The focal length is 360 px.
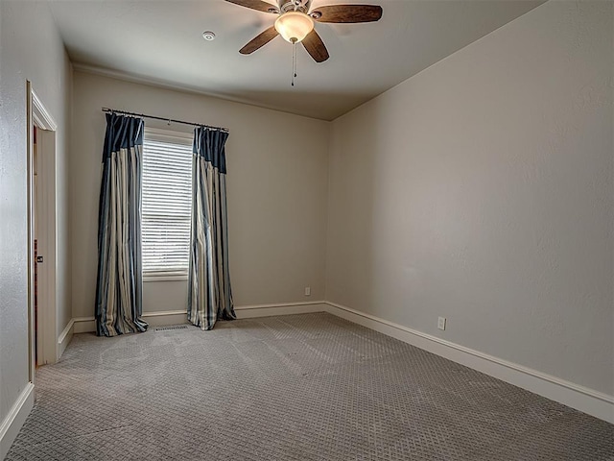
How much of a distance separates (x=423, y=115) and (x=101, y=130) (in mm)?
3512

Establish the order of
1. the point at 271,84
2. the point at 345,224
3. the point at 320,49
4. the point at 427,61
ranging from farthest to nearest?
the point at 345,224, the point at 271,84, the point at 427,61, the point at 320,49

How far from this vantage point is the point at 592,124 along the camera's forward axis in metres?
2.39

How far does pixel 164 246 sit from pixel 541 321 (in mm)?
3885

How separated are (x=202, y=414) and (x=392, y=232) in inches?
107

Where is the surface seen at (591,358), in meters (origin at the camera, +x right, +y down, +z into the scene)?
(1.87, 0.84, 2.37)

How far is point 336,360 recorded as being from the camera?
324 cm

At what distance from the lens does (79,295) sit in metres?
3.91

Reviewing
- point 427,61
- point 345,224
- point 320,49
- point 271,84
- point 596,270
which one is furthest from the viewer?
point 345,224

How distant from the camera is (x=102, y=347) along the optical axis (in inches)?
136

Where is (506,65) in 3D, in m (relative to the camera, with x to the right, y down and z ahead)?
(1.62, -1.34, 2.93)

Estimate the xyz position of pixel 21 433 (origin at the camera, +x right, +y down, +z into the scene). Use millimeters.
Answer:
(-1562, 1110, 1971)

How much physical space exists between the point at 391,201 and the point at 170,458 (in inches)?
128

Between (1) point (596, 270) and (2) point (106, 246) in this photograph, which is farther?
(2) point (106, 246)

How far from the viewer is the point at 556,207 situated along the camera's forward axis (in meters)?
2.57

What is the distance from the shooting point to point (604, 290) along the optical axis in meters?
2.31

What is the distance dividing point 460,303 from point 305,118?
10.9ft

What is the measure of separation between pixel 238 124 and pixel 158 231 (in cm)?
172

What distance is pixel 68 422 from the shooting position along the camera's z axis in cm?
211

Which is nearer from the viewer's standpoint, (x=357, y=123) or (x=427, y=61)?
(x=427, y=61)

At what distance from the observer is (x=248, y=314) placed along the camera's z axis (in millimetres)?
4805

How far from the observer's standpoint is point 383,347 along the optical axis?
3.65 metres

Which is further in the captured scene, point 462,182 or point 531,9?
point 462,182
